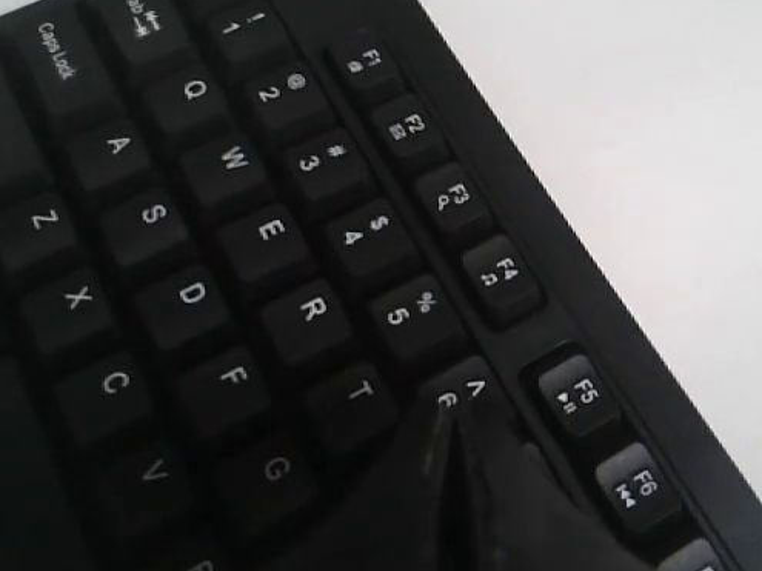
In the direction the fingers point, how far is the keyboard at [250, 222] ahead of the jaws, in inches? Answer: Approx. 1.9 in.
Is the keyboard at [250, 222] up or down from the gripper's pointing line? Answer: You'd move up.
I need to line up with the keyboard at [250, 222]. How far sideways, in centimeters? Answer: Probably 4.0 cm left.
